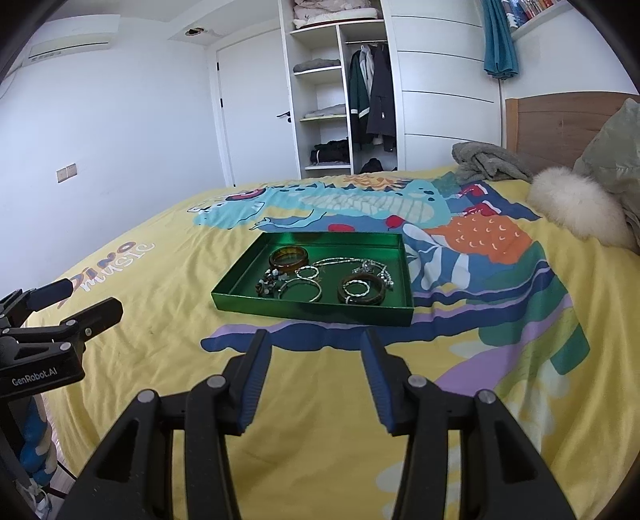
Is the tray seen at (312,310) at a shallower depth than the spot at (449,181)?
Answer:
Yes.
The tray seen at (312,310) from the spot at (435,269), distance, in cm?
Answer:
22.4
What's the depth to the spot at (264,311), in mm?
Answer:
350
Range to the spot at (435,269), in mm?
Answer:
385
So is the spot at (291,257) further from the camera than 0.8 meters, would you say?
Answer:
No.
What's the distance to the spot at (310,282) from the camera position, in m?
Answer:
0.414
